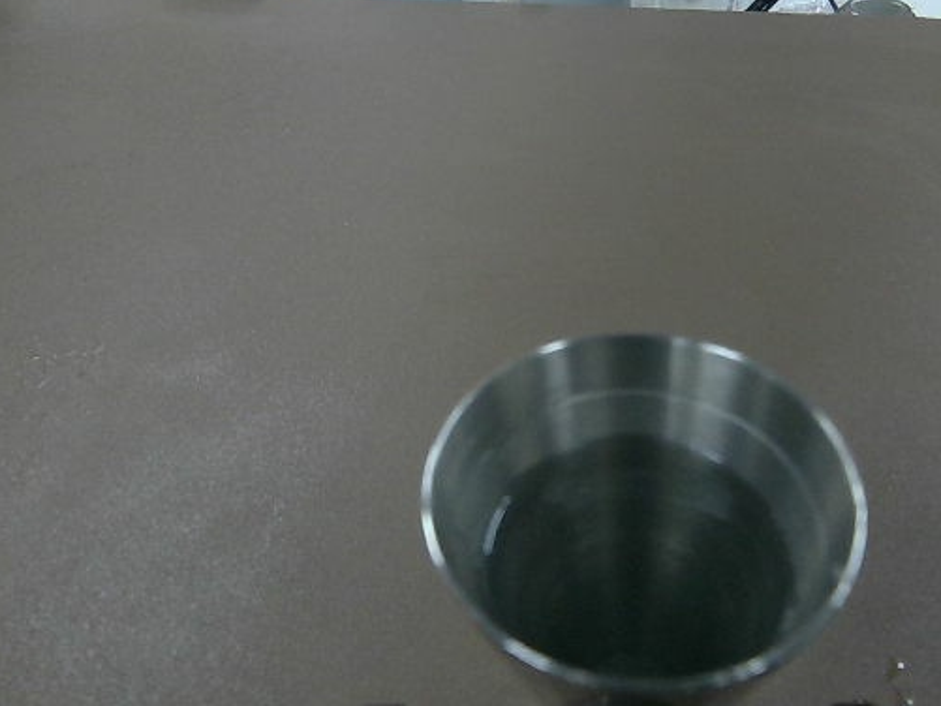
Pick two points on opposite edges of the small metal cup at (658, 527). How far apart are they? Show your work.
Physical size ≈ 4.4 cm
Endpoints: (531, 354), (764, 672)
Size in the image = sqrt((764 - 531)^2 + (672 - 354)^2) = 394 px
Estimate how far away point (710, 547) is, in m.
0.111
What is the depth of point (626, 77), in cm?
43.6
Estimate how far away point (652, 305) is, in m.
0.296
